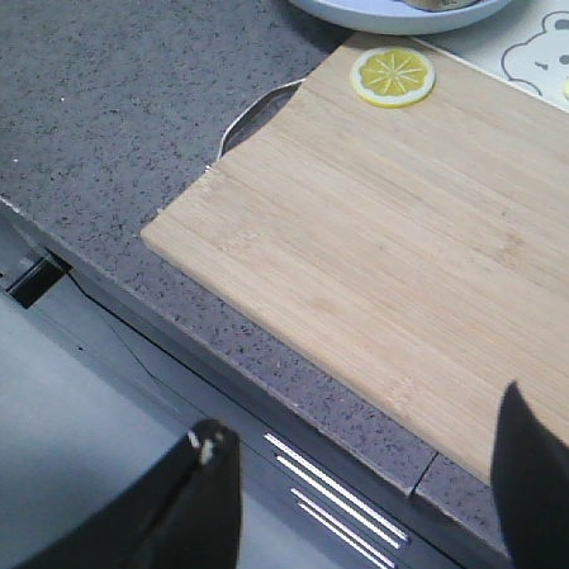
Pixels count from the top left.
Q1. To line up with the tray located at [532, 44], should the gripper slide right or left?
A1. right

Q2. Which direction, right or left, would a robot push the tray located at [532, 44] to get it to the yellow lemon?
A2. left

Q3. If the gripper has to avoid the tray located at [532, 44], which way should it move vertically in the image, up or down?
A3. down

